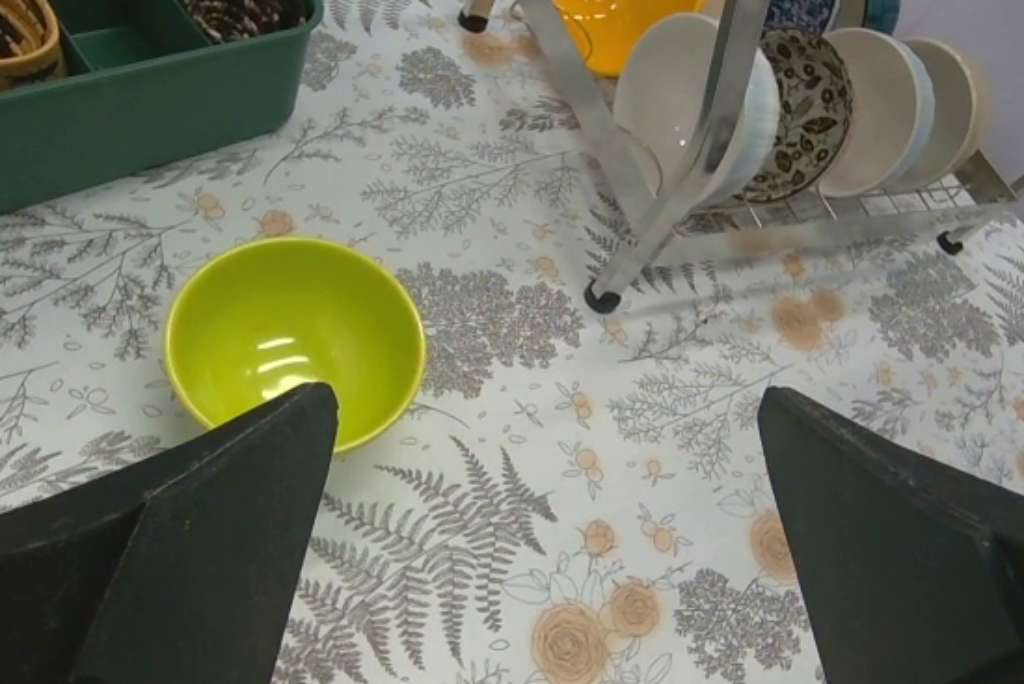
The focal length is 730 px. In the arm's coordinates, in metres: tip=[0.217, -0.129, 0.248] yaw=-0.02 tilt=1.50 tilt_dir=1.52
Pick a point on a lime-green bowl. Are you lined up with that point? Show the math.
Lime-green bowl: at (280, 315)
Going straight down, the gripper lands at: (358, 632)
Error right in the picture ≈ -0.065 m
Error up in the picture ≈ 0.137 m
Picture right, in the arm's axes = (cos(yaw), sin(yaw)) = (cos(-0.02), sin(-0.02)) = (1.000, -0.020)
Picture up, in the arm's axes = (-sin(yaw), cos(yaw)) = (0.020, 1.000)
Move = error right * picture right + error up * picture up = -0.065 * (1.000, -0.020) + 0.137 * (0.020, 1.000) = (-0.062, 0.138) m
Target = tip + move = (0.217, -0.129) + (-0.062, 0.138) = (0.155, 0.009) m
Length of the move = sqrt((-0.062)^2 + 0.138^2) = 0.151 m
Lined up (within 0.02 m)? 0.151 >= 0.02, so no
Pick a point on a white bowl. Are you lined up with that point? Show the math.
White bowl: at (892, 84)
Going straight down, the gripper lands at: (358, 632)
Error right in the picture ≈ 0.276 m
Error up in the picture ≈ 0.336 m
Picture right, in the arm's axes = (cos(yaw), sin(yaw)) = (cos(-0.02), sin(-0.02)) = (1.000, -0.020)
Picture up, in the arm's axes = (-sin(yaw), cos(yaw)) = (0.020, 1.000)
Move = error right * picture right + error up * picture up = 0.276 * (1.000, -0.020) + 0.336 * (0.020, 1.000) = (0.283, 0.330) m
Target = tip + move = (0.217, -0.129) + (0.283, 0.330) = (0.500, 0.201) m
Length of the move = sqrt(0.283^2 + 0.330^2) = 0.435 m
Lined up (within 0.02 m)? 0.435 >= 0.02, so no
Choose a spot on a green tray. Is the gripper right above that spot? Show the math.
Green tray: at (151, 97)
Going straight down, the gripper lands at: (358, 632)
Error right in the picture ≈ -0.147 m
Error up in the picture ≈ 0.221 m
Picture right, in the arm's axes = (cos(yaw), sin(yaw)) = (cos(-0.02), sin(-0.02)) = (1.000, -0.020)
Picture up, in the arm's axes = (-sin(yaw), cos(yaw)) = (0.020, 1.000)
Move = error right * picture right + error up * picture up = -0.147 * (1.000, -0.020) + 0.221 * (0.020, 1.000) = (-0.143, 0.224) m
Target = tip + move = (0.217, -0.129) + (-0.143, 0.224) = (0.074, 0.095) m
Length of the move = sqrt((-0.143)^2 + 0.224^2) = 0.266 m
Lined up (within 0.02 m)? 0.266 >= 0.02, so no
